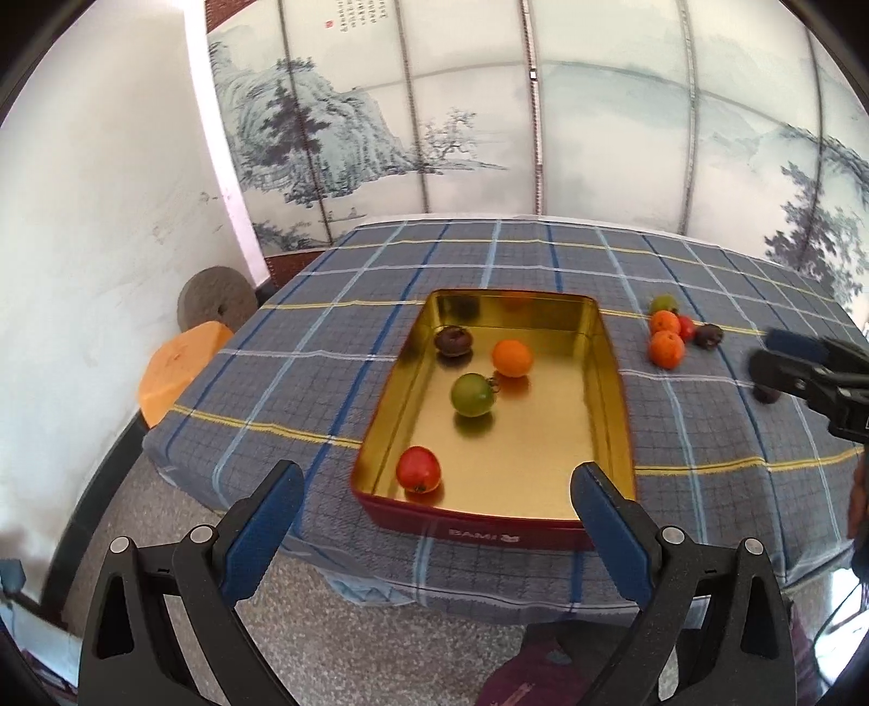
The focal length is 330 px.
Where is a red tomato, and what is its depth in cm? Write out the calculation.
Location: (417, 470)
Edges: (412, 446), (423, 494)
Size in the image = √((423 − 412)² + (494 − 446)²) = 49 px
Physical size ≈ 3.5 cm
Depth = focal length × physical size ÷ size in the image = 330 × 3.5 ÷ 49 = 23.6 cm
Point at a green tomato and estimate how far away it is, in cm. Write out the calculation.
Location: (472, 394)
Edges: (449, 395), (495, 395)
Size in the image = 495 − 449 = 46 px
Physical size ≈ 3.6 cm
Depth = focal length × physical size ÷ size in the image = 330 × 3.6 ÷ 46 = 25.8 cm
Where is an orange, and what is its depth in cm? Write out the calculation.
Location: (511, 358)
Edges: (491, 358), (533, 358)
Size in the image = 533 − 491 = 42 px
Physical size ≈ 3.7 cm
Depth = focal length × physical size ÷ size in the image = 330 × 3.7 ÷ 42 = 29.1 cm
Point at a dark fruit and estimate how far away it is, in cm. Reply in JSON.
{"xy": [708, 336], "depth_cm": 28.5}
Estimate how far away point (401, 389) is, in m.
0.28
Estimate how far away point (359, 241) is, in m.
0.64
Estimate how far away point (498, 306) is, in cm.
34.2
